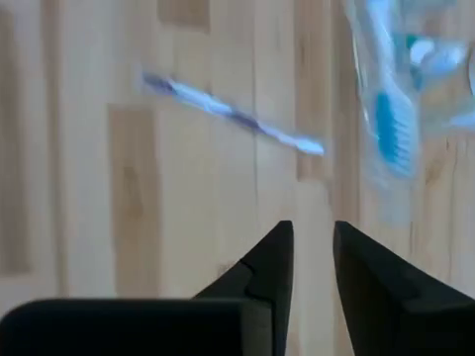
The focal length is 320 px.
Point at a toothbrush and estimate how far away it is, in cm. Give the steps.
Location: (165, 87)
Opposite edges: (142, 77), (323, 150)
Apparent span = √((323 - 142)² + (150 - 77)²) = 195 px
Physical span ≈ 19.2 cm
Depth = focal length × physical span / apparent span = 320 × 19.2 / 195 = 31.5 cm
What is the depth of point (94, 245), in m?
0.276
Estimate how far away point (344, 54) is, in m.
0.360
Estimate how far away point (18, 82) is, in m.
0.251
